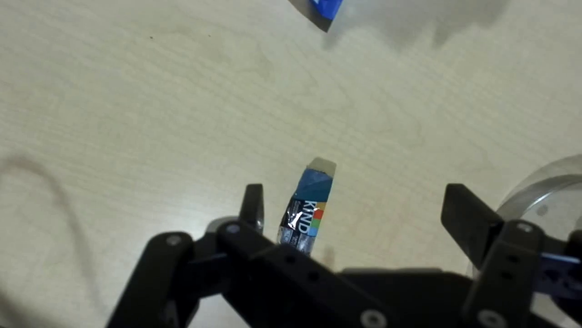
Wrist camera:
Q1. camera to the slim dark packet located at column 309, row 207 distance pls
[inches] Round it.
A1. 13 in

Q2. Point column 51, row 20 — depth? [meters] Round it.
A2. 0.30 m

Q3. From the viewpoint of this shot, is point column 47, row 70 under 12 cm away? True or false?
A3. false

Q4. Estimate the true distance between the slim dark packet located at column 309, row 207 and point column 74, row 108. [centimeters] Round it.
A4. 24 cm

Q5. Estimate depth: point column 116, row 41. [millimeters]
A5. 305 mm

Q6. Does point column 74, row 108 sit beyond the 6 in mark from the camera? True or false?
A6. true

